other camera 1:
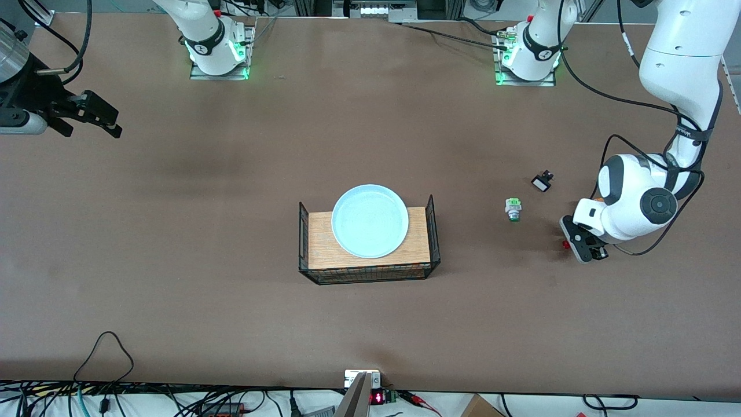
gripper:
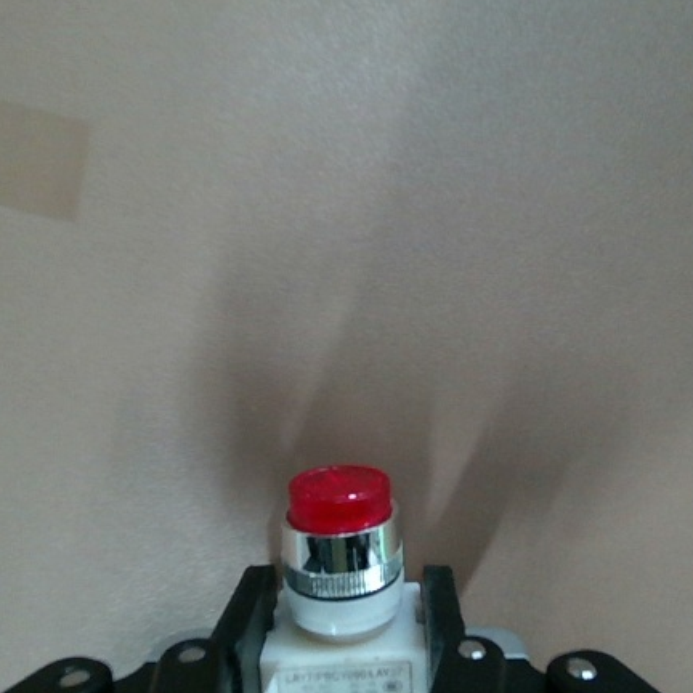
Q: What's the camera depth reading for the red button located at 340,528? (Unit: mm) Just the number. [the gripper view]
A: 131
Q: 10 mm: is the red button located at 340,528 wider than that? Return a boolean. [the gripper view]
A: True
